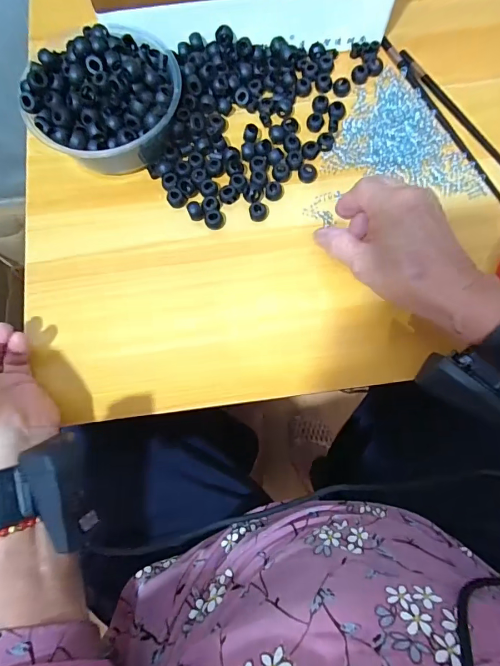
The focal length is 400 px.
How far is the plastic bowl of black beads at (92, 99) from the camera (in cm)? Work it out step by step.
Edge pixels: (19, 96), (181, 96)
Real span ≈ 15.2 cm
Span in pixels = 181 − 19 = 162 px
Depth = focal length × real span / span in pixels = 400 × 15.2 / 162 = 37.5 cm
